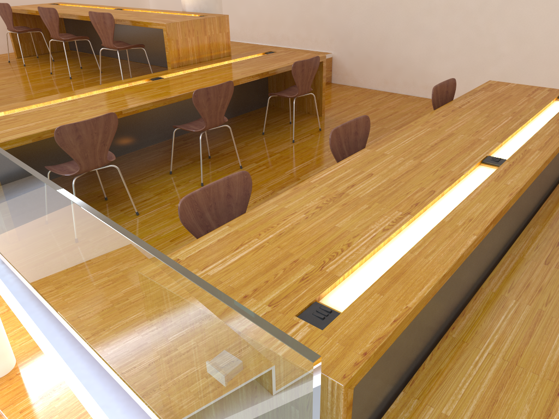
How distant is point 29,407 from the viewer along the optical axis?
5.41 metres

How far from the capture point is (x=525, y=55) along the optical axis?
473cm

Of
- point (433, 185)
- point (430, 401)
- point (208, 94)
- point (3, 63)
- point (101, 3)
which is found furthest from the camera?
point (101, 3)

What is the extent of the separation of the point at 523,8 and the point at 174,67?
10.9 feet

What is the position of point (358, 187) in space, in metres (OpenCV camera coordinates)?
(0.34, -0.09, 2.04)

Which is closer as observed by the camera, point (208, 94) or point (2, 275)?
point (2, 275)

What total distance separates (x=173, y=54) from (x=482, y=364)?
3671mm

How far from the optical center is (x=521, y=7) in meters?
4.60

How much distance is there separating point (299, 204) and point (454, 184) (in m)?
0.70

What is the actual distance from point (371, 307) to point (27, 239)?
5.47 ft

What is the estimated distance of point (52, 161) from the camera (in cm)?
366

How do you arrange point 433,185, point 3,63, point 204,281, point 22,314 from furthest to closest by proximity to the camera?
point 3,63 > point 22,314 > point 433,185 > point 204,281

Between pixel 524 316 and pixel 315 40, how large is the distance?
5149 mm

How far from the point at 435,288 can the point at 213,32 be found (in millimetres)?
3809

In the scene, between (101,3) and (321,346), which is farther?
(101,3)

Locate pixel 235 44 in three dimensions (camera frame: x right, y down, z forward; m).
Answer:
(-0.63, -2.34, 6.86)

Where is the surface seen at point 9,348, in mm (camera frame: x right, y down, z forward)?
(-3274, 1685, 5871)

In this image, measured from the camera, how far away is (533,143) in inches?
96.8

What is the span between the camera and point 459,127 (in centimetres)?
271

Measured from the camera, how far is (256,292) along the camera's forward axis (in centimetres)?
142

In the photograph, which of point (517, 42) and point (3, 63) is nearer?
point (517, 42)

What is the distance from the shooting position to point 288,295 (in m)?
1.40

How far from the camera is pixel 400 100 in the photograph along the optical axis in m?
5.46
